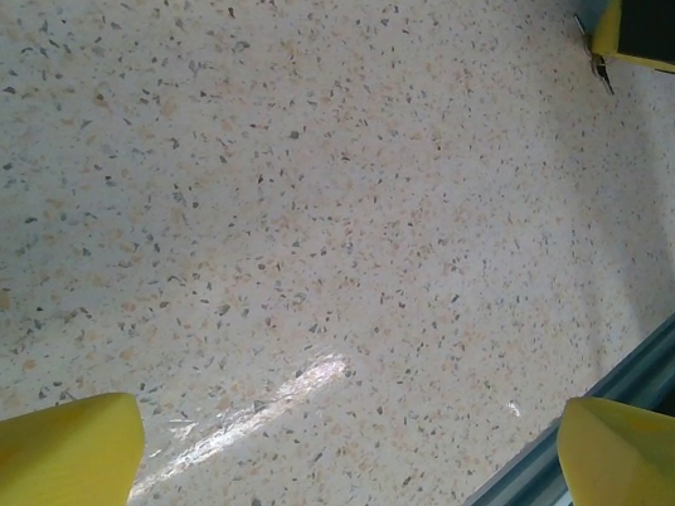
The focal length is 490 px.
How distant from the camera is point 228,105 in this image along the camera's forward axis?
0.17 m

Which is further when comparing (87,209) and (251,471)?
(251,471)

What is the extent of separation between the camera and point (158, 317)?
160 mm

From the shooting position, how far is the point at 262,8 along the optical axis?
17.9cm

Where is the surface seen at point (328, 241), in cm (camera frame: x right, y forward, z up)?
(-0.4, 19.6, 0.5)

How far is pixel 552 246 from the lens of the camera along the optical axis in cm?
28.0

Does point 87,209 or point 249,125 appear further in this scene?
point 249,125

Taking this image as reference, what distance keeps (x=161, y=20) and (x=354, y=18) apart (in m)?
0.08

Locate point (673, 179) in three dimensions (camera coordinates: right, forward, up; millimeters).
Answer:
(257, 367, 56)

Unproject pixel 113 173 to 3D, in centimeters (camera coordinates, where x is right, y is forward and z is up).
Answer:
(-7.0, 15.2, 2.5)

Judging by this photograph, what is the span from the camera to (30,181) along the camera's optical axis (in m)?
0.14

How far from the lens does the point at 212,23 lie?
168 millimetres

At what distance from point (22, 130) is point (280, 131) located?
8.3 centimetres

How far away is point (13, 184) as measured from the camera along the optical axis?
137 millimetres

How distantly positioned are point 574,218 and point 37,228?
27.6 cm

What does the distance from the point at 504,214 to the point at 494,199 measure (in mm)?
11

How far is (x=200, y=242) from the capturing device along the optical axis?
0.17 metres

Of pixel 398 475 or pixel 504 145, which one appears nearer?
pixel 398 475

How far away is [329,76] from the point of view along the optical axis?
19.5 cm

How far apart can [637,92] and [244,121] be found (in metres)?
0.30

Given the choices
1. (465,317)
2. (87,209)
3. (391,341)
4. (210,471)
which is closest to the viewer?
(87,209)

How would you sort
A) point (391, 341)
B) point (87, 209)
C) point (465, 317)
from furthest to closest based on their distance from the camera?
point (465, 317)
point (391, 341)
point (87, 209)

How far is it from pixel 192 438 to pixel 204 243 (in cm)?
6.6
